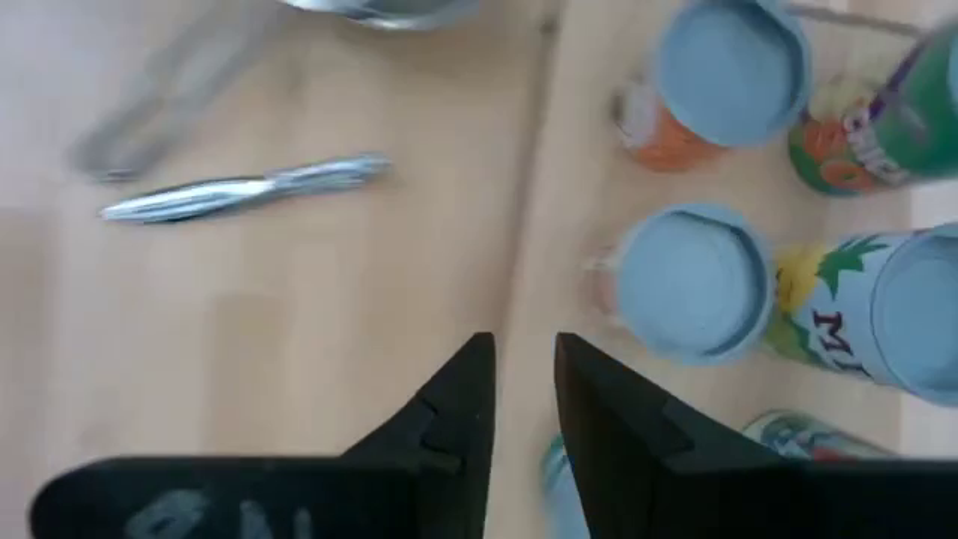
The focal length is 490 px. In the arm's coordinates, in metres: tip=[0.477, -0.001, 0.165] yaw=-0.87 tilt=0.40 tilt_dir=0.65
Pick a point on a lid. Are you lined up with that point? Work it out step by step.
Lid: pixel (693, 277)
Going straight down, the gripper lands at: (487, 313)
Offset right in the picture ≈ 0.077 m
Offset up in the picture ≈ 0.019 m
Picture right, in the arm's axes = (cos(yaw), sin(yaw)) = (cos(-0.87), sin(-0.87)) = (0.645, -0.764)
Picture up, in the arm's axes = (-sin(yaw), cos(yaw)) = (0.764, 0.645)
Move = offset right × picture right + offset up × picture up = 0.077 × (0.645, -0.764) + 0.019 × (0.764, 0.645) = (0.064, -0.047) m
New position = tip + move = (0.477, -0.001) + (0.064, -0.047) = (0.541, -0.048) m
Distance to move = √(0.064² + (-0.047)²) = 0.079 m
Lined up (within 0.02 m)? 0.079 ≥ 0.02, so no
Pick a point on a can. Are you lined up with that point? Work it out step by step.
Can: pixel (876, 148)
Going straight down, the gripper lands at: (487, 313)
Offset right in the picture ≈ 0.156 m
Offset up in the picture ≈ 0.073 m
Picture right, in the arm's axes = (cos(yaw), sin(yaw)) = (cos(-0.87), sin(-0.87)) = (0.645, -0.764)
Picture up, in the arm's axes = (-sin(yaw), cos(yaw)) = (0.764, 0.645)
Move = offset right × picture right + offset up × picture up = 0.156 × (0.645, -0.764) + 0.073 × (0.764, 0.645) = (0.156, -0.072) m
New position = tip + move = (0.477, -0.001) + (0.156, -0.072) = (0.633, -0.073) m
Distance to move = √(0.156² + (-0.072)²) = 0.172 m
Lined up (within 0.02 m)? 0.172 ≥ 0.02, so no
